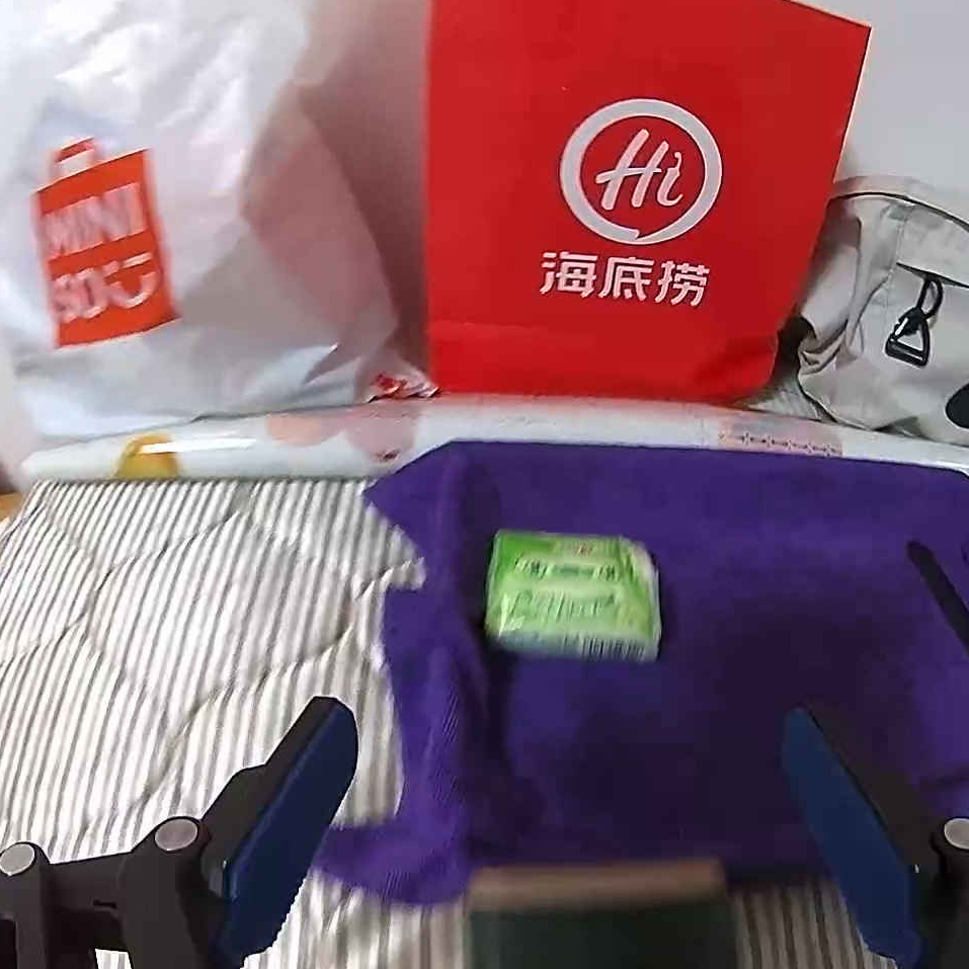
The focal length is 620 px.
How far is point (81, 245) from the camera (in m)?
0.205
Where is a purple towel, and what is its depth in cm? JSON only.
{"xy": [743, 667], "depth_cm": 28.2}
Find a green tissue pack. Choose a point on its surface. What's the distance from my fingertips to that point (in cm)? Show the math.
Where the fingertips would meet: pixel (569, 698), depth ≈ 13.1 cm
Green tissue pack: pixel (573, 593), depth ≈ 26.4 cm
Forward = object depth − fingertip depth = 26.4 − 13.1 = 13.3 cm
Right of the fingertips ≈ 0.2 cm
Down from the fingertips ≈ -1.0 cm
Distance = √(forward² + right² + down²) = √(13.3² + 0.2² + (-1.0)²) = 13.3 cm
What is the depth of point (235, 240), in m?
0.227
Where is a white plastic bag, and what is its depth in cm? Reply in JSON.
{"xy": [176, 222], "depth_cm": 21.1}
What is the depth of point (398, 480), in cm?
29.6
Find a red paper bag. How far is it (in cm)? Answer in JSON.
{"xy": [632, 212], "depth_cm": 30.1}
